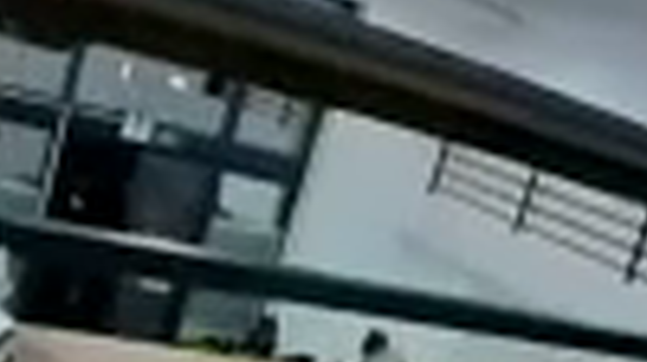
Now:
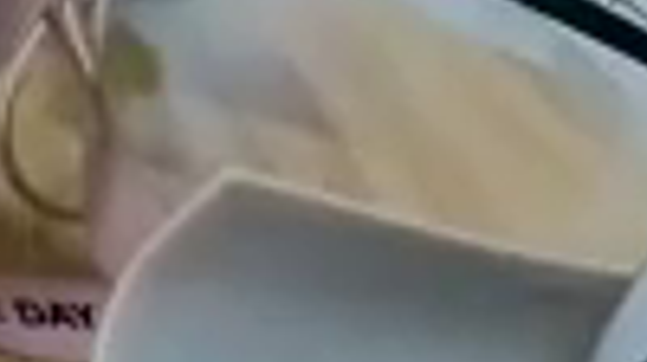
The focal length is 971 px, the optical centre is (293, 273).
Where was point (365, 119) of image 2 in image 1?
out of view
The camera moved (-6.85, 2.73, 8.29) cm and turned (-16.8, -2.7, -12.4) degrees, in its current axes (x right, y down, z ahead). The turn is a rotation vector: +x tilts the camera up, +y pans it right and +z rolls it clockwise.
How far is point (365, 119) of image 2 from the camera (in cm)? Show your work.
In image 1: out of view, so can't triangulate
Estimated depth ≈ 37.1 cm
